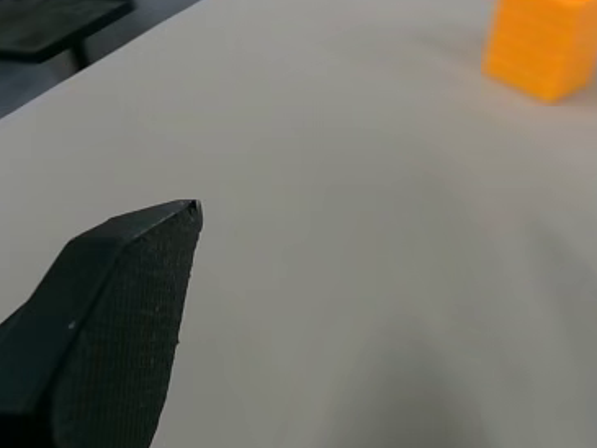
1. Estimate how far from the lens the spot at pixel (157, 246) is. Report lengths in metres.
0.088
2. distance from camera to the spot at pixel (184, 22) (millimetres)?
313
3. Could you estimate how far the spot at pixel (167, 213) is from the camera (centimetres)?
9.7
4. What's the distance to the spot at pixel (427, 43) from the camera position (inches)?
11.4
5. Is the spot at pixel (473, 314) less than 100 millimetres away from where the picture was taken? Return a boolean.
false
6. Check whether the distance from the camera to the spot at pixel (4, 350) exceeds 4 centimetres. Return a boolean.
true
